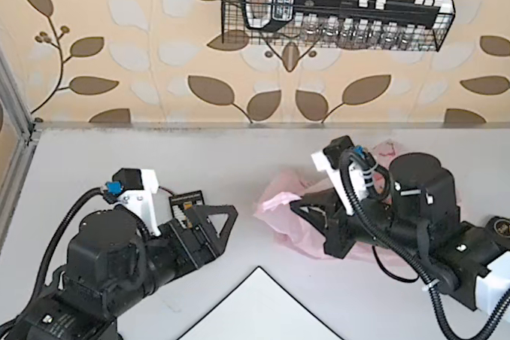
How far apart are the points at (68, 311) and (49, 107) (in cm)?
80.2
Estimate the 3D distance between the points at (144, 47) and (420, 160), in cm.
67.7
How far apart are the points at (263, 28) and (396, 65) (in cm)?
36.4
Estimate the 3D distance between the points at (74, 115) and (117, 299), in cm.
78.0
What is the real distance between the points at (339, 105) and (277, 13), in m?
0.400
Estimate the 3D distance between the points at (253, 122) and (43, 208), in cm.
48.8
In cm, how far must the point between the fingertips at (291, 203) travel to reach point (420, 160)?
20.6
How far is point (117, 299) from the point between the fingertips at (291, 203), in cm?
29.0
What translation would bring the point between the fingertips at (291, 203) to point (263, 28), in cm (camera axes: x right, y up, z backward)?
-3.7, 28.1, -13.2
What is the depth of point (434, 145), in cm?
121.5
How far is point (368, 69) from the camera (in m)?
1.156
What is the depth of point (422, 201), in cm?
60.5
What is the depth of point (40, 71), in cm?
115.8
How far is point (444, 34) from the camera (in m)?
0.878
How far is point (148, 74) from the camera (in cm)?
116.0
